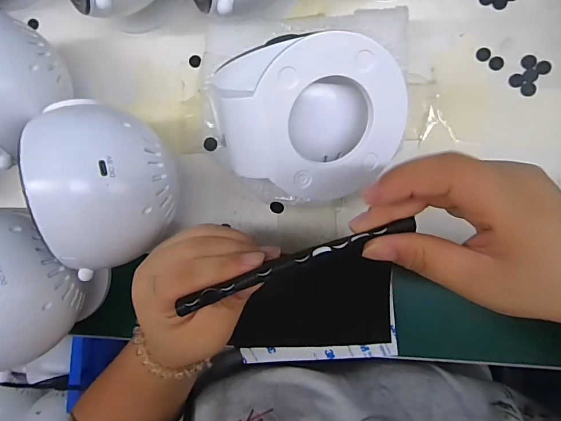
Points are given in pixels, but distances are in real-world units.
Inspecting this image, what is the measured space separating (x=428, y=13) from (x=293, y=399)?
310mm

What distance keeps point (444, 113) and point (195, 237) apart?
0.215m

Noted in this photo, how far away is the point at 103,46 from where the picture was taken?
0.350 m

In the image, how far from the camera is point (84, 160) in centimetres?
22.3

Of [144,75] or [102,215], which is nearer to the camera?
[102,215]

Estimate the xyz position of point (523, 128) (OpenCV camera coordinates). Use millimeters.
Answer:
(182, -62, 302)

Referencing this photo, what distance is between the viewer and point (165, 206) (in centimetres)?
25.9

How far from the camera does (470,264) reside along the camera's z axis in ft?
0.586

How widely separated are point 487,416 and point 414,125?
208 millimetres

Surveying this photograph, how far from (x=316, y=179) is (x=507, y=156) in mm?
173

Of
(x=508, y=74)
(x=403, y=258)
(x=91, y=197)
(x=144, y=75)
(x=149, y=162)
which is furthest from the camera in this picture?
(x=144, y=75)

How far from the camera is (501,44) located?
302 mm

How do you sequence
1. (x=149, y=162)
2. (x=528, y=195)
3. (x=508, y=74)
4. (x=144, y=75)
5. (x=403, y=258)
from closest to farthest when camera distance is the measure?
(x=528, y=195) → (x=403, y=258) → (x=149, y=162) → (x=508, y=74) → (x=144, y=75)

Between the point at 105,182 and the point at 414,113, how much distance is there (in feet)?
0.736

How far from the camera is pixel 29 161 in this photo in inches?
8.80

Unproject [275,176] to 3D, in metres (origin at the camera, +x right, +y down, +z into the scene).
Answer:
(-0.003, -0.018, 0.213)

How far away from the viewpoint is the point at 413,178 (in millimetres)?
164

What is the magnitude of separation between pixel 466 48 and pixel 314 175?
18.3 cm

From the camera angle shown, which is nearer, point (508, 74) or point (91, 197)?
point (91, 197)

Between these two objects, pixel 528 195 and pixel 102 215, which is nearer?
pixel 528 195

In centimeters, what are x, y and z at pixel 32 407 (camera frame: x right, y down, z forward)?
(-39.2, 30.9, 62.1)

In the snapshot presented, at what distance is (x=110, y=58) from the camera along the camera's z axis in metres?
0.349

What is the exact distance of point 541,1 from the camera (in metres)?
0.300
